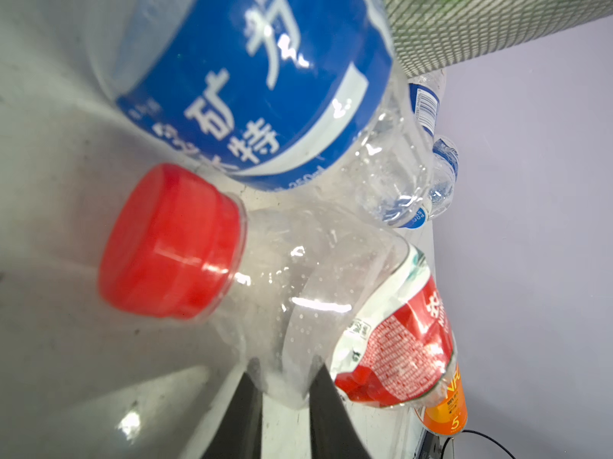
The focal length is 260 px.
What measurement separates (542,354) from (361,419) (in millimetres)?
533

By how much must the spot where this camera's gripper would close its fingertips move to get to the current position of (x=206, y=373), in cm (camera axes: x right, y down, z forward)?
(-2.8, -0.2, -0.4)

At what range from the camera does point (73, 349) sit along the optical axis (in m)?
0.060

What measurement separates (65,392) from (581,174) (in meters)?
0.729

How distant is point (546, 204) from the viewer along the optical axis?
53.3cm

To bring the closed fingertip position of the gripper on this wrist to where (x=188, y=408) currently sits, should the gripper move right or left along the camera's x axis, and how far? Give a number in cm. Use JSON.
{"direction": "left", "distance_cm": 3.1}

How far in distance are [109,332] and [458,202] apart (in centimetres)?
67.5

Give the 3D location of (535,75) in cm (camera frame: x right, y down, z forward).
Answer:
(45.2, -28.6, 54.6)

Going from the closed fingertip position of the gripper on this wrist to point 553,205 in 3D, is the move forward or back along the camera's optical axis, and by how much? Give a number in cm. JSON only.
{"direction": "forward", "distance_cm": 43.4}

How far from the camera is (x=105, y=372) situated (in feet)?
0.215

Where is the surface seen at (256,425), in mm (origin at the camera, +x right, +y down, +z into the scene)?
(-15, 56, 78)

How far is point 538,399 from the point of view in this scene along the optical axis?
536 millimetres

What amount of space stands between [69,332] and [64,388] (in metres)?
0.012

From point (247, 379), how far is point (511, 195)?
2.159 ft

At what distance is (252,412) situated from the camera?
0.225 ft

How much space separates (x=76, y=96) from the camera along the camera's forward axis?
5.9 centimetres

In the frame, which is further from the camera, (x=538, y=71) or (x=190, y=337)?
(x=538, y=71)

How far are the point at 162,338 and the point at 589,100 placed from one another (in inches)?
29.39

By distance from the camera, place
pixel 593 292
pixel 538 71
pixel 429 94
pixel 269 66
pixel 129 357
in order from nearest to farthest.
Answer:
1. pixel 269 66
2. pixel 129 357
3. pixel 429 94
4. pixel 593 292
5. pixel 538 71

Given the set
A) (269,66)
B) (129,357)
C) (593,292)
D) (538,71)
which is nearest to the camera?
(269,66)

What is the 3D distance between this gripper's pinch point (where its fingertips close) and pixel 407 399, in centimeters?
4.5

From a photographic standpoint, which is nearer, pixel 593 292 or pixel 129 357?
pixel 129 357

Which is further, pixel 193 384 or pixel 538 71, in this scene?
pixel 538 71

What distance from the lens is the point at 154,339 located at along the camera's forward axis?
3.00 inches

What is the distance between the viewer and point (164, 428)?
0.077m

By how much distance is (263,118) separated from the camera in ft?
0.163

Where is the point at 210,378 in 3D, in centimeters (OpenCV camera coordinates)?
(-3.5, 5.0, 9.1)
